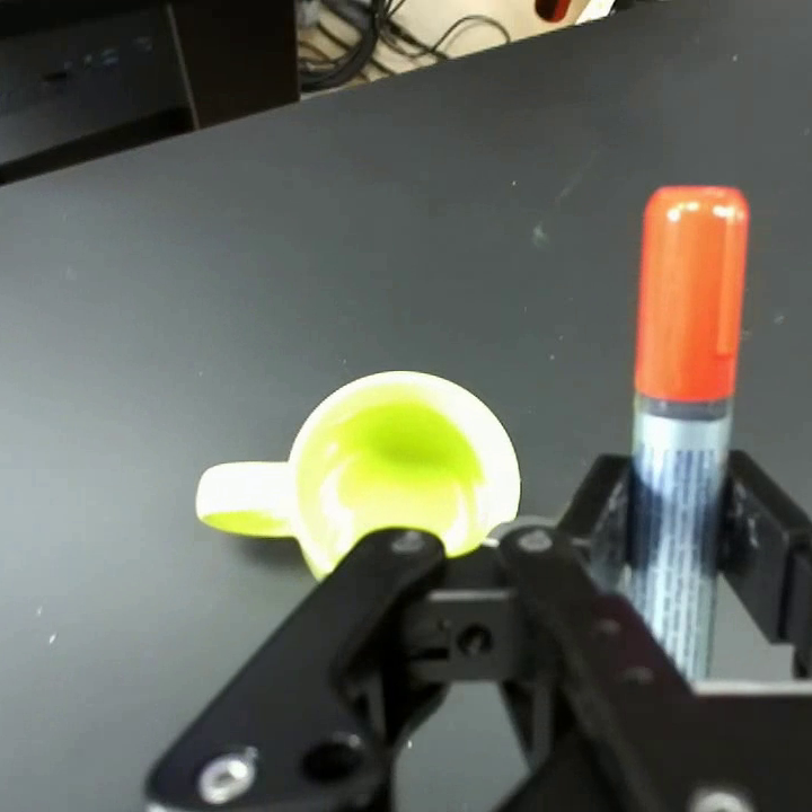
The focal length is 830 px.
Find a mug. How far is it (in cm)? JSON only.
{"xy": [400, 458], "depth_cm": 37.7}
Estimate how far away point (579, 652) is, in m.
0.095
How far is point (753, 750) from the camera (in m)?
0.075
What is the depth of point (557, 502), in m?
0.418
